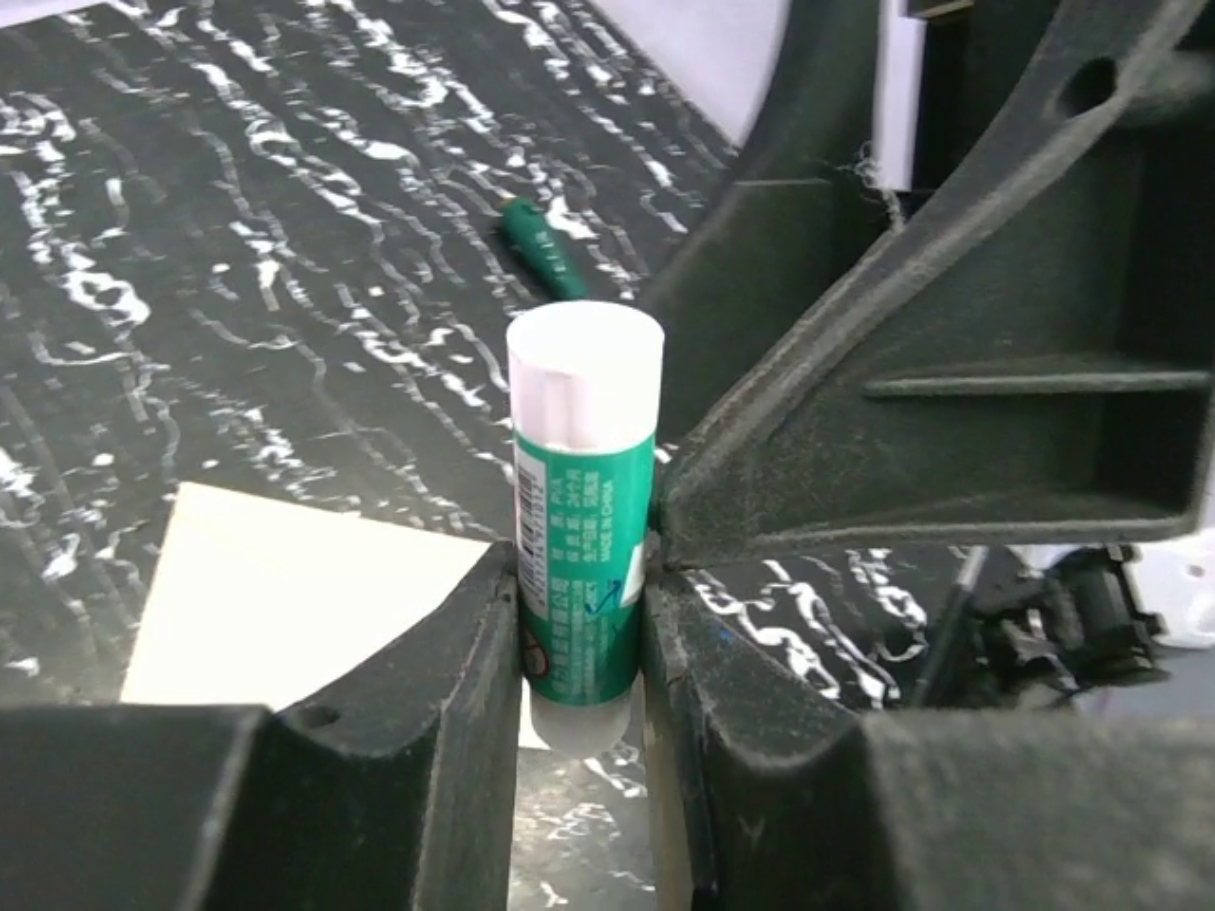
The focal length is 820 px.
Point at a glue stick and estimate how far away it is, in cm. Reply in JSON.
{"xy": [583, 342], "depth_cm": 9.8}
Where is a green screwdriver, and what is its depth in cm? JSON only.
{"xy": [528, 232], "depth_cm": 57.0}
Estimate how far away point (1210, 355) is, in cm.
11.6
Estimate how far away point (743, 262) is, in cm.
16.7
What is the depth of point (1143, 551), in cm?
51.0
